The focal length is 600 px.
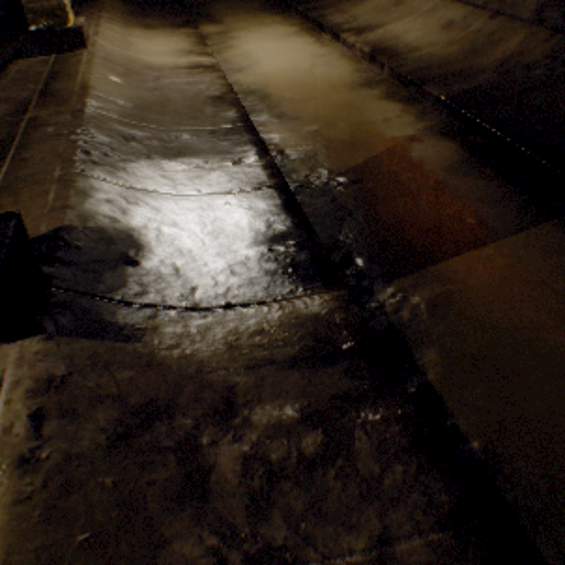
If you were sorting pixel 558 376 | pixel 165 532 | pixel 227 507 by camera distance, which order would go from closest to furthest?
pixel 165 532 < pixel 227 507 < pixel 558 376

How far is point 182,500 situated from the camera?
6.28 feet

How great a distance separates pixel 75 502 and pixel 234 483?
47cm

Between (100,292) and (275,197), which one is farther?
(275,197)

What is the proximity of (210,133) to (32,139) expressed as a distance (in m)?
1.32

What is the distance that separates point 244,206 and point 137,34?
5283 mm

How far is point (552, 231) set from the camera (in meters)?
3.34

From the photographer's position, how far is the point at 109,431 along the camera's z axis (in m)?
2.05

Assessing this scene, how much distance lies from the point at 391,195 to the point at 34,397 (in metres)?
2.58

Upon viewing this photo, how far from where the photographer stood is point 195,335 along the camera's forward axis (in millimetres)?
2606

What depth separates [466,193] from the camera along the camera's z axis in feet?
12.5

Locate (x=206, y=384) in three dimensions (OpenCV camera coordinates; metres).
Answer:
(-0.28, 0.37, 2.37)

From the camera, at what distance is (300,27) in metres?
8.51

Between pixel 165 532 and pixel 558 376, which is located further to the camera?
pixel 558 376

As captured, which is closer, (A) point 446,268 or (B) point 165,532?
(B) point 165,532

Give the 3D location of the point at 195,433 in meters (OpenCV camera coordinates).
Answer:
(-0.29, 0.50, 2.15)

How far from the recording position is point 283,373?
8.03ft

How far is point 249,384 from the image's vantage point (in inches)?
93.9

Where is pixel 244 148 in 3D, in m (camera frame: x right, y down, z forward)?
(-0.28, -1.03, 4.47)

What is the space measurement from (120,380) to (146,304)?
515mm

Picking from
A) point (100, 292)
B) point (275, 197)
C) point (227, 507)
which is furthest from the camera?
point (275, 197)

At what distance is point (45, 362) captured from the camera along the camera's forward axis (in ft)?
7.17

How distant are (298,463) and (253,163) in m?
2.59
